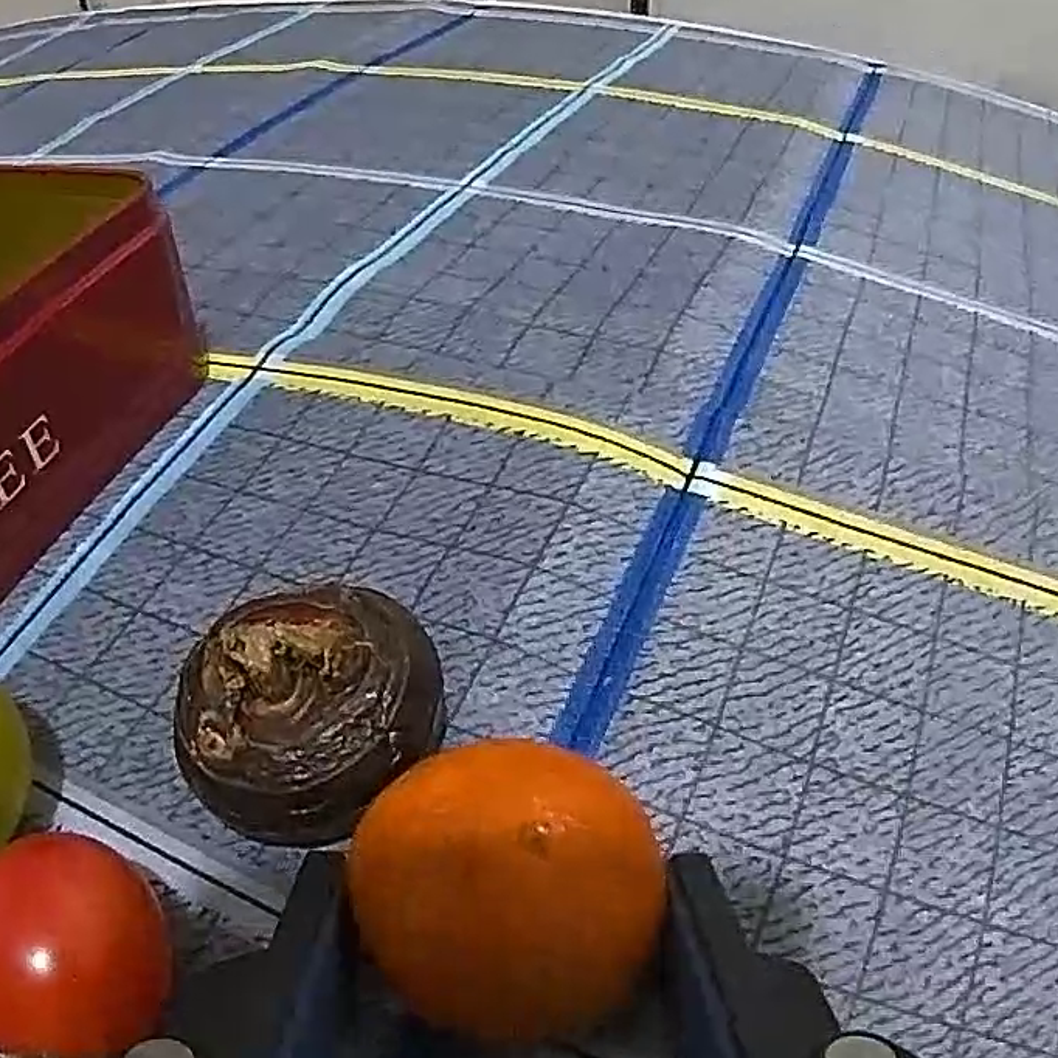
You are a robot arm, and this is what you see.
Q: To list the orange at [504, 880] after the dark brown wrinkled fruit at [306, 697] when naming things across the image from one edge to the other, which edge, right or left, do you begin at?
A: left
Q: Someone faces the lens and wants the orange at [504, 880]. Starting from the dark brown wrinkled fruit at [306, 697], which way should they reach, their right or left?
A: left
